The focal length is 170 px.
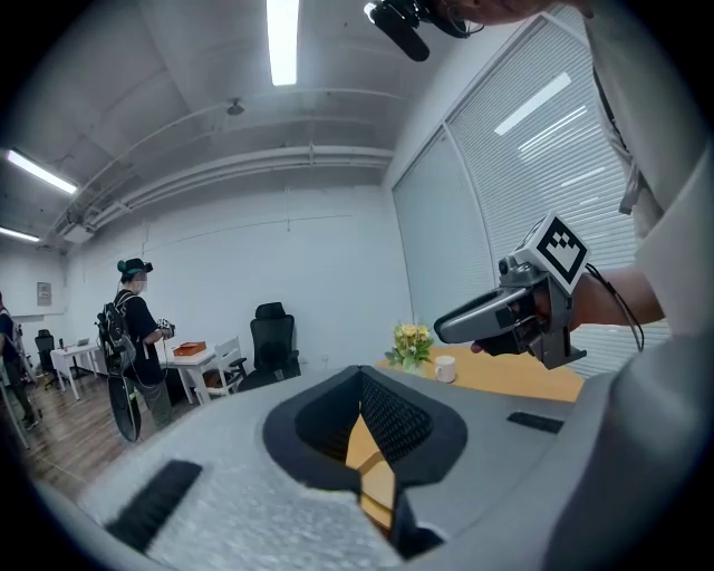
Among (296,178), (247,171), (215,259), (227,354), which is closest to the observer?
(227,354)

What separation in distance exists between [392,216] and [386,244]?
1.326 feet

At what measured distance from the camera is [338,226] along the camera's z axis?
211.9cm

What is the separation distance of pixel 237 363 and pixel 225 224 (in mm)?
1752

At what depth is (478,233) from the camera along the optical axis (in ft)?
3.254

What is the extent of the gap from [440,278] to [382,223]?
1.159 m

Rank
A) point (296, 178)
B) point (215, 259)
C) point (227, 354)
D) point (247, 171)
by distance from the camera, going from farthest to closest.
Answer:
point (296, 178)
point (215, 259)
point (247, 171)
point (227, 354)

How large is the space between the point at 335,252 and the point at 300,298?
0.713 meters

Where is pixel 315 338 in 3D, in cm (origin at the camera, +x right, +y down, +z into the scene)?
(-52.0, 66.9, 200.5)

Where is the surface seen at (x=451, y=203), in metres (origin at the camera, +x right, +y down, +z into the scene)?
(0.760, -0.658, 1.178)

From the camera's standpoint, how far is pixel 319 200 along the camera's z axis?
2105mm

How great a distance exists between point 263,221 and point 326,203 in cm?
85.9

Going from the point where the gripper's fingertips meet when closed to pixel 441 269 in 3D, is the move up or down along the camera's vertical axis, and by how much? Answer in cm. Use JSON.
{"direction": "up", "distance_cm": 19.5}

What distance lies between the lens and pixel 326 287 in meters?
2.049

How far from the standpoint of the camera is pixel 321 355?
2012 millimetres

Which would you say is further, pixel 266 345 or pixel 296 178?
pixel 296 178

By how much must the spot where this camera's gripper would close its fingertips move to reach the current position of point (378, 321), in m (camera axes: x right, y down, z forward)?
(0.271, 0.422, 2.011)

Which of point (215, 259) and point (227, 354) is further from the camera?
point (215, 259)

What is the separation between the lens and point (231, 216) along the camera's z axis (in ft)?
6.132

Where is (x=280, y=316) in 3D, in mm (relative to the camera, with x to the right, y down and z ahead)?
(-883, 363, 1831)

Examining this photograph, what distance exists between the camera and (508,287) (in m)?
0.173

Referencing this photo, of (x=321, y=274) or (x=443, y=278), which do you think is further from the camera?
(x=321, y=274)

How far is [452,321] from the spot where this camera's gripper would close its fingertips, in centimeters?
11.5

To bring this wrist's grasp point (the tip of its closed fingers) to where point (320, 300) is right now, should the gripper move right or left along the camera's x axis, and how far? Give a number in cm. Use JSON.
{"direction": "left", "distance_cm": 45.3}

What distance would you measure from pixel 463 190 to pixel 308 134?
225.5 centimetres

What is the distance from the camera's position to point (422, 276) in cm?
175.7

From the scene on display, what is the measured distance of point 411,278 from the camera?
78.29 inches
